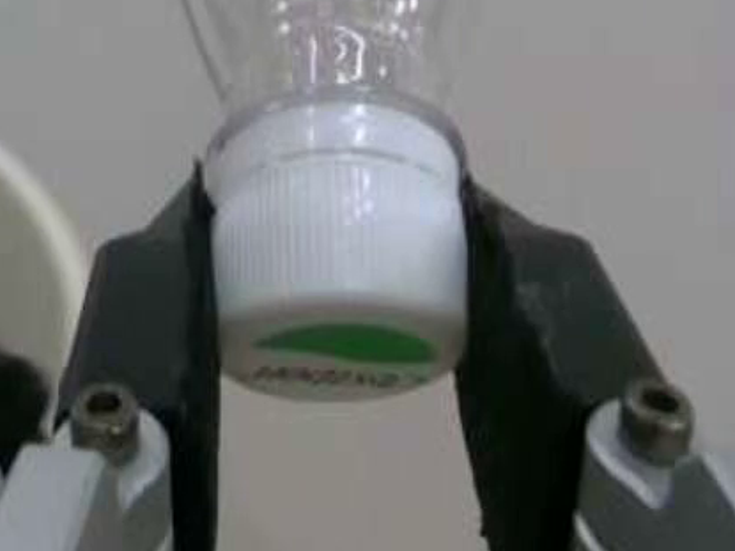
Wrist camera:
The surface at x=588, y=2 is how far from the surface at x=684, y=181?
10.7 cm
Find the real distance, not the image one, between the surface at x=732, y=250 and the surface at x=438, y=472.
23.4 cm
Of the surface at x=344, y=541 and the surface at x=732, y=250, which sits deeper in the scene?
the surface at x=344, y=541
